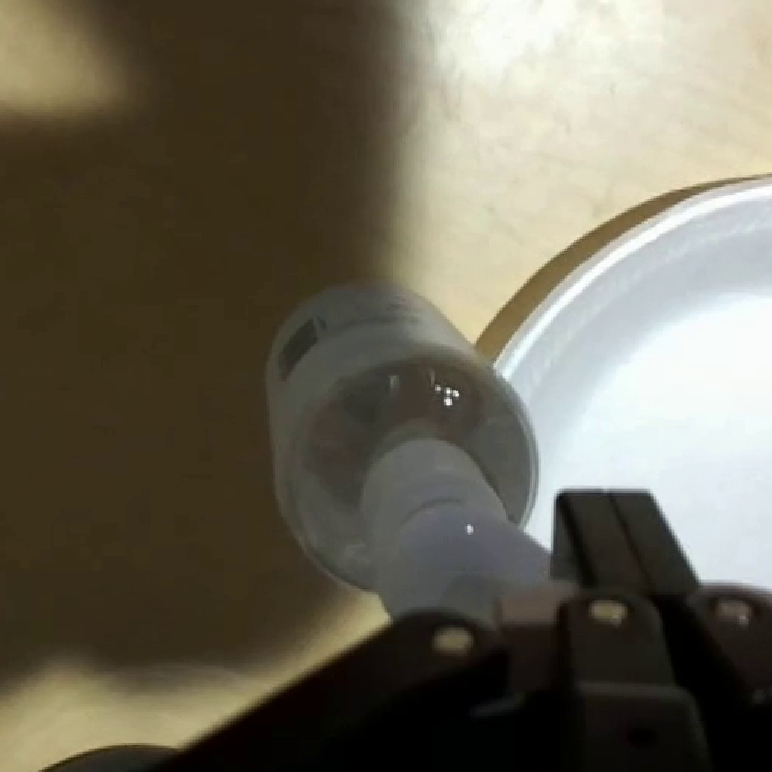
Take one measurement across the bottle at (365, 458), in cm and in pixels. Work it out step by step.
Real size ~ 5.6 cm
Edges: (273, 470), (534, 438)
Size in the image = sqrt((534 - 273)**2 + (470 - 438)**2) = 263 px
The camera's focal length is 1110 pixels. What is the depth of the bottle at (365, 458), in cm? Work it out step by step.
Distance from the camera = focal length * real size / size in the image = 1110 * 5.6 / 263 = 23.6 cm
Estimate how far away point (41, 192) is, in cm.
29.9
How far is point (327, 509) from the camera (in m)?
0.234
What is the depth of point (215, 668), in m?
0.349
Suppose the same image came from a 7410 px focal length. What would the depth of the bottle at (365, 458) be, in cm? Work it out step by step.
Distance from the camera = focal length * real size / size in the image = 7410 * 5.6 / 263 = 157.8 cm
